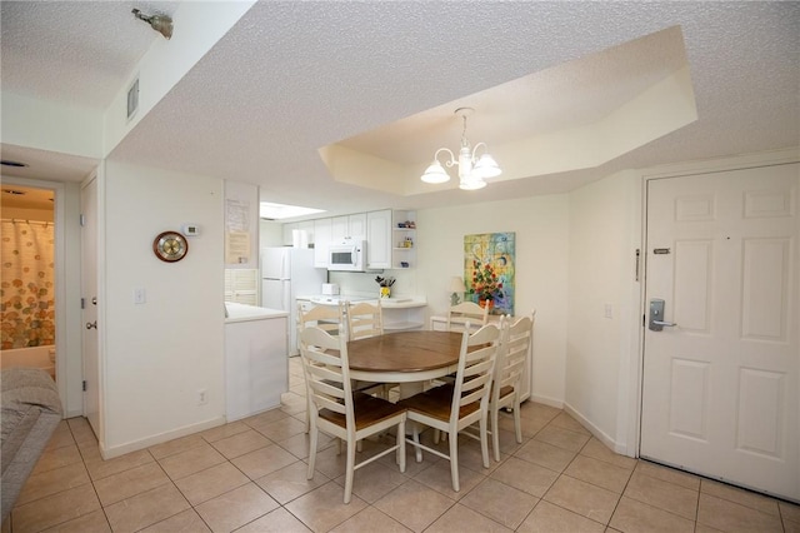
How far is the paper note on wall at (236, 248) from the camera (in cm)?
326.2
